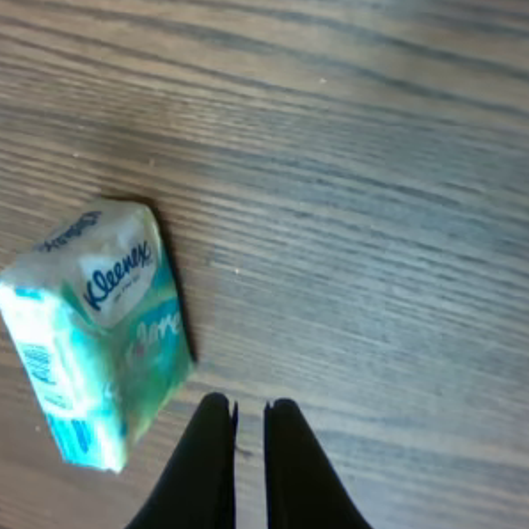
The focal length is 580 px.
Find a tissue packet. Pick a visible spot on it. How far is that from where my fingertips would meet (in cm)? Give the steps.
Where the fingertips would meet: at (264, 427), depth ≈ 9.5 cm
Tissue packet: at (84, 292), depth ≈ 15.9 cm
Ahead = object depth - fingertip depth = 15.9 - 9.5 = 6.4 cm
Right of the fingertips ≈ -5.0 cm
Down from the fingertips ≈ -1.4 cm
Distance = √(ahead² + right² + down²) = √(6.4² + (-5.0)² + (-1.4)²) = 8.2 cm
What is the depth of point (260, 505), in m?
0.254
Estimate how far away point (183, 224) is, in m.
0.191
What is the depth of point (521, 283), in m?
0.163
